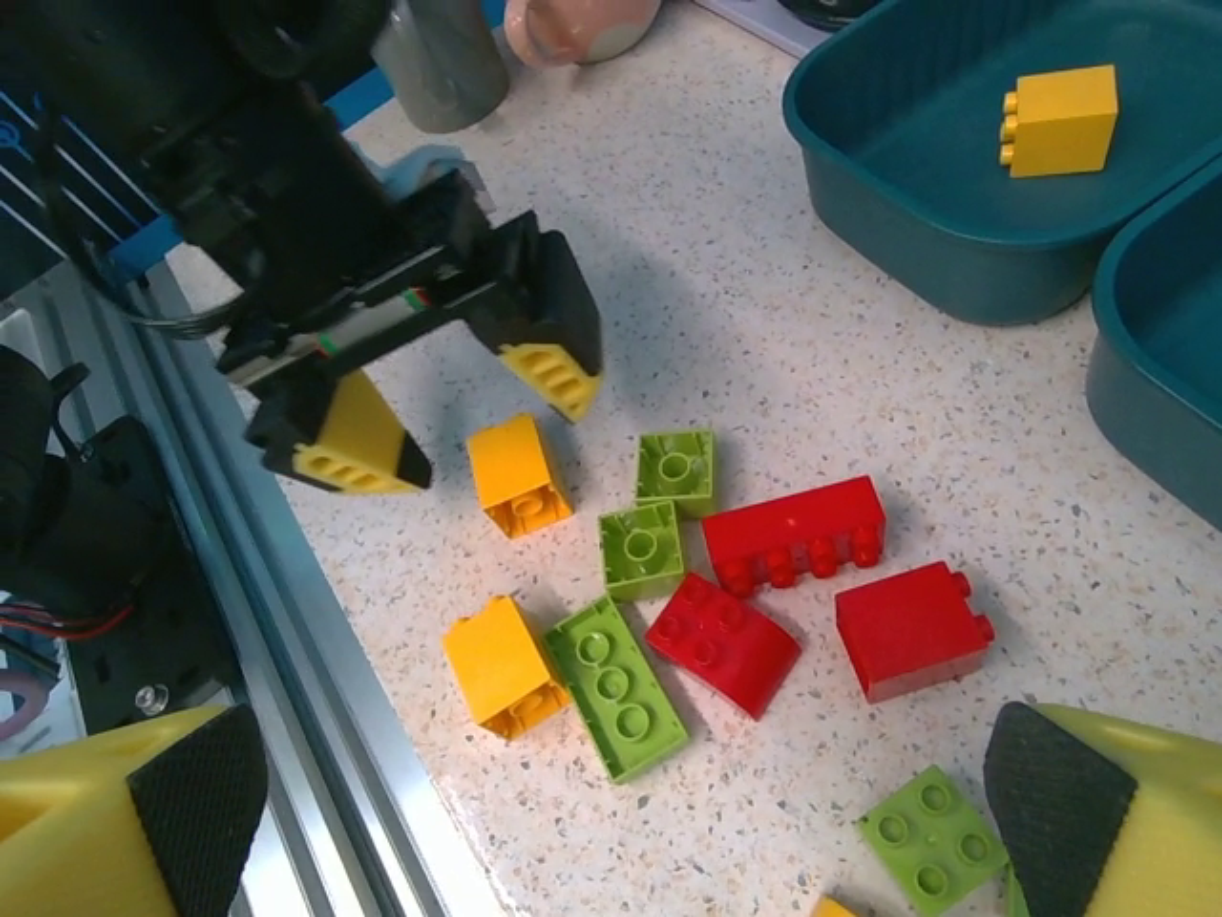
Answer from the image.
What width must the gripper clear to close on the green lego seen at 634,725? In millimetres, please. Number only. 31
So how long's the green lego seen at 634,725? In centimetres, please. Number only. 6.5
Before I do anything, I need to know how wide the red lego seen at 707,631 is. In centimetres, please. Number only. 3.1
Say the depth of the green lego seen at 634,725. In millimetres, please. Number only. 271
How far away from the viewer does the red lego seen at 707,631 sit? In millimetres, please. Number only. 271
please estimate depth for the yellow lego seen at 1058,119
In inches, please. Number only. 12.8
